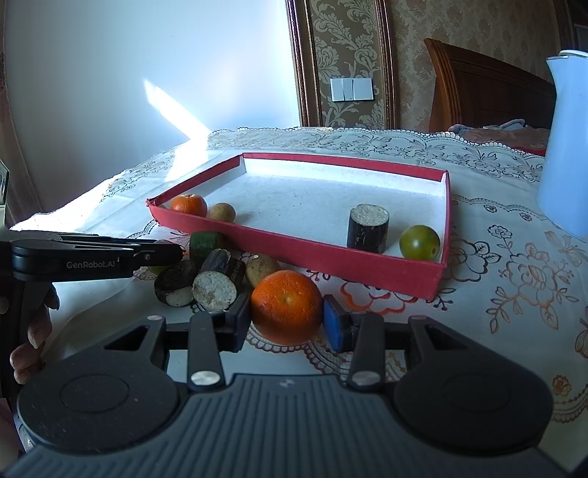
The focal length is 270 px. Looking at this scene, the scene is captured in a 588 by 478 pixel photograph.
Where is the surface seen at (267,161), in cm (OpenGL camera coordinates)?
(-2.9, 11.0, -41.8)

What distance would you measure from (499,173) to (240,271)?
1.488 ft

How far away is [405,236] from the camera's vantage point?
204 millimetres

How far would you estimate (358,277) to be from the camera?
19.6 cm

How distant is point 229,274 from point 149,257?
0.061 meters

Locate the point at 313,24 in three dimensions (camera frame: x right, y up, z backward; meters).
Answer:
(0.100, 0.743, -0.766)

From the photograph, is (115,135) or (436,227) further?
(115,135)

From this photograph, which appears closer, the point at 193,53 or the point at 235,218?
the point at 235,218

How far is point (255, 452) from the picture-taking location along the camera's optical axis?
35mm

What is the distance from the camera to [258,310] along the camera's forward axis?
5.11 inches

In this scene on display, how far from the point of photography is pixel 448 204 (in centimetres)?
22.4

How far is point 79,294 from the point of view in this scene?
216mm

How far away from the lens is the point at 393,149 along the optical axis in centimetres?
49.2

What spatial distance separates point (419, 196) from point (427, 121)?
1.043 m

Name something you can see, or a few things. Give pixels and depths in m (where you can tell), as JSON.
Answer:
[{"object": "red-walled tray", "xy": [294, 250], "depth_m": 0.212}, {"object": "orange", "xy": [287, 307], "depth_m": 0.128}, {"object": "tan fruit", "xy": [262, 269]}]

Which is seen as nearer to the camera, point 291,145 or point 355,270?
point 355,270

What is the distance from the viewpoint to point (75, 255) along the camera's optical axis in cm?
12.8

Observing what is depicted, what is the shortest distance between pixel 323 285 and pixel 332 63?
0.933m
